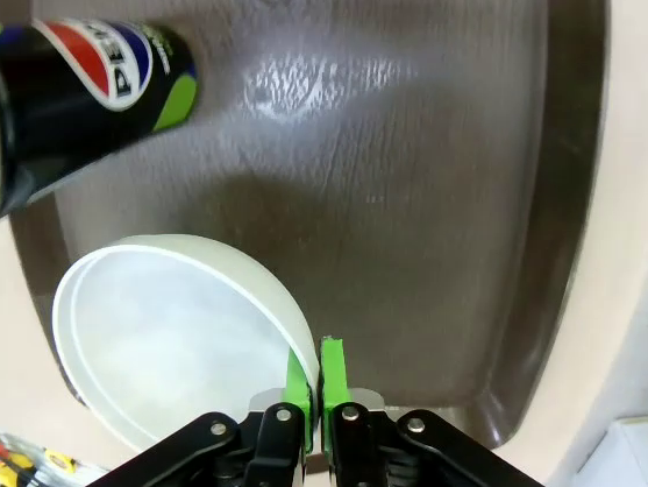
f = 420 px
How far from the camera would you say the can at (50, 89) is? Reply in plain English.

Its depth is about 0.081 m.

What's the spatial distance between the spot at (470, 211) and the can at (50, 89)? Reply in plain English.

Somewhere around 0.168 m.

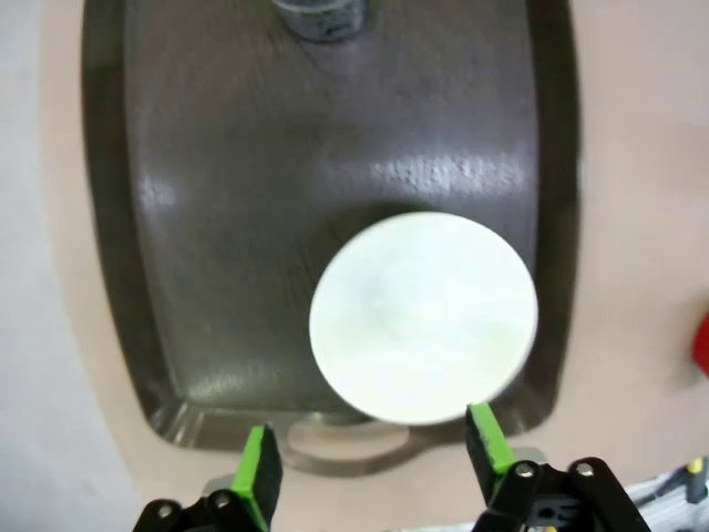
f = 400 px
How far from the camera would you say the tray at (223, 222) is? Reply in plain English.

Its depth is about 0.229 m.

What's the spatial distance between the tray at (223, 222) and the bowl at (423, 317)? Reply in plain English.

Somewhere around 0.128 m.

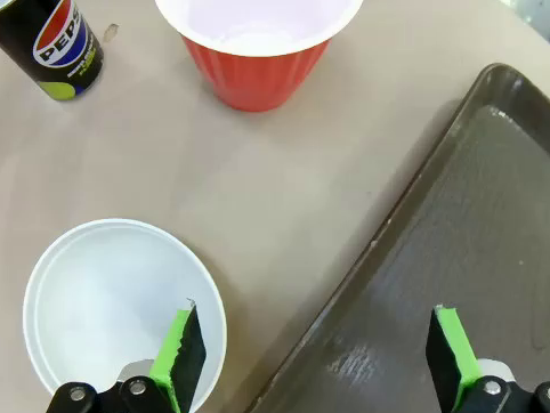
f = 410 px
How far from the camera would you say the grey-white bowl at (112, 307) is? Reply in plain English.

Its depth is about 0.237 m.

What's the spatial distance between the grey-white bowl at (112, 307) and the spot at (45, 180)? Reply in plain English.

Somewhere around 0.096 m.

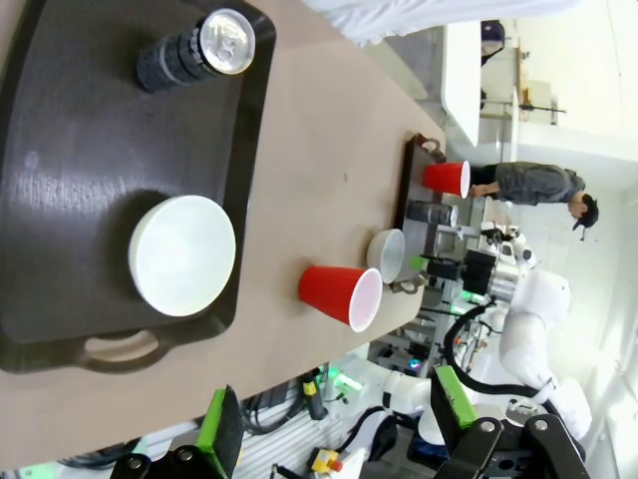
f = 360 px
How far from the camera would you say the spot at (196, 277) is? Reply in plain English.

Its depth is about 0.357 m.

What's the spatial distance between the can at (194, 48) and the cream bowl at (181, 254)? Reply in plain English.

Somewhere around 0.189 m.

